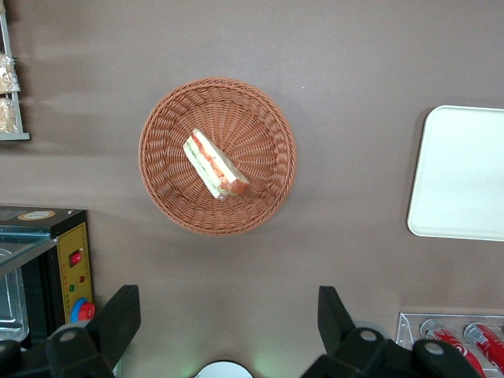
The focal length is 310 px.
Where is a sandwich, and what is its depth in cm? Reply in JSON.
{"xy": [223, 179], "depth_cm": 50.5}
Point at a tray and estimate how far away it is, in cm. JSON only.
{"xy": [457, 197], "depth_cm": 62.4}
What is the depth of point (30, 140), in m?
0.617
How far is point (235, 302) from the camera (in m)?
0.690
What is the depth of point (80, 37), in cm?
57.3
